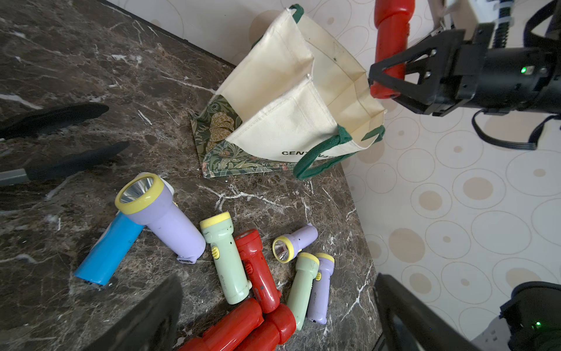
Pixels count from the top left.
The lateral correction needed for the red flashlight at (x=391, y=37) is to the right.
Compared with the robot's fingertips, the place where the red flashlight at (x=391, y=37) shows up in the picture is higher.
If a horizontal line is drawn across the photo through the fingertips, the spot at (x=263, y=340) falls below it.
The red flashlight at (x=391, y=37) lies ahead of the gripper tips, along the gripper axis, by 22.5cm.
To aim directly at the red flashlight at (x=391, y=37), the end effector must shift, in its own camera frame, up.
